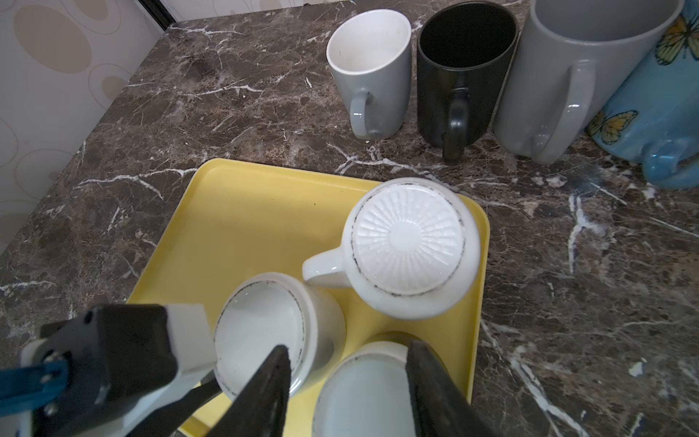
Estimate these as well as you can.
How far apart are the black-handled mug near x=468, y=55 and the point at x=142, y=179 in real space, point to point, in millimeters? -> Somewhere around 499 mm.
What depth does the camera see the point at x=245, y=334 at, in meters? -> Maybe 0.172 m.
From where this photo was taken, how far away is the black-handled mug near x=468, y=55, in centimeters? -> Maybe 24.9 cm.
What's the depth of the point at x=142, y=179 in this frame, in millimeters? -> It's roughly 404 mm from the lens.
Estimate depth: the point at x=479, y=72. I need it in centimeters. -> Estimated at 19.4 cm.
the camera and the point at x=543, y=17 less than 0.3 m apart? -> yes
